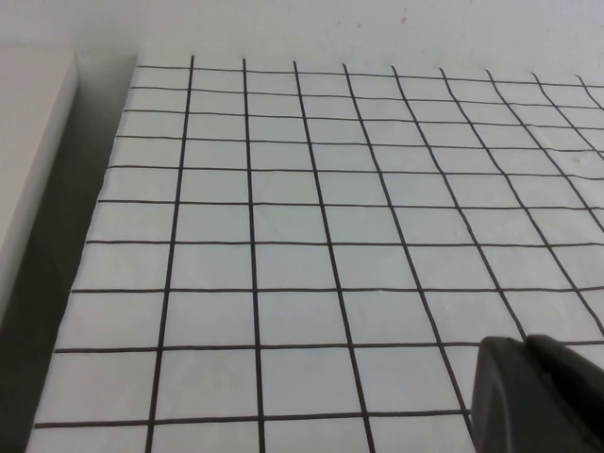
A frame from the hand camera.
### Along the viewing direction, how far away is pixel 392,125 (millimetres)?
489 millimetres

### Along the viewing direction, how far away is pixel 449,110 (millimetres)?
518 millimetres

### Q: distance between pixel 219,239 and pixel 449,110 (millimetres)?
272 millimetres

### Looking at this photo, what's the depth of pixel 411,324 (millimetres)?
318 millimetres

### How far are pixel 411,324 and pixel 392,125 from each other (millimetres)?
224 millimetres

